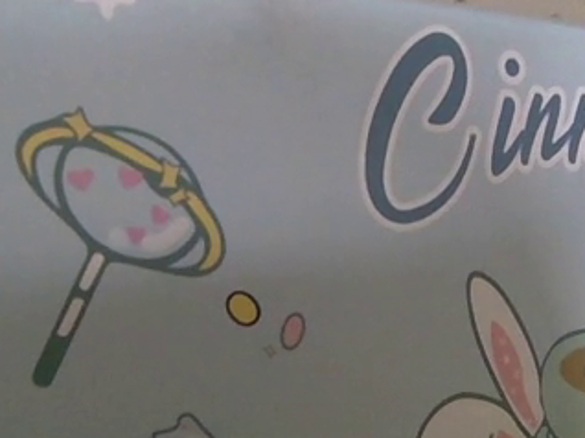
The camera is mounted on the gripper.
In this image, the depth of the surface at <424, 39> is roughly 0.082 m.
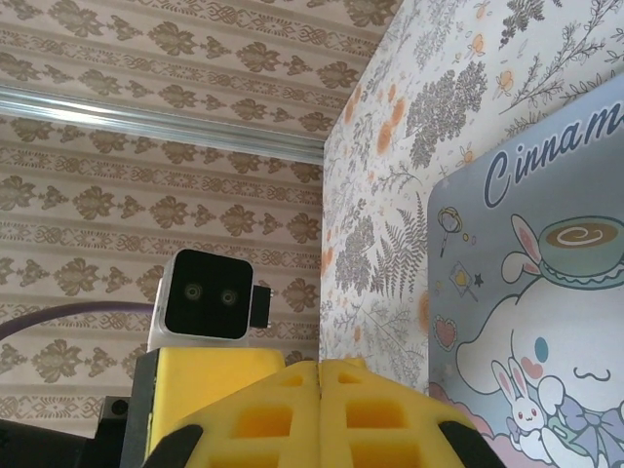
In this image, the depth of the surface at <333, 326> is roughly 0.590 m.
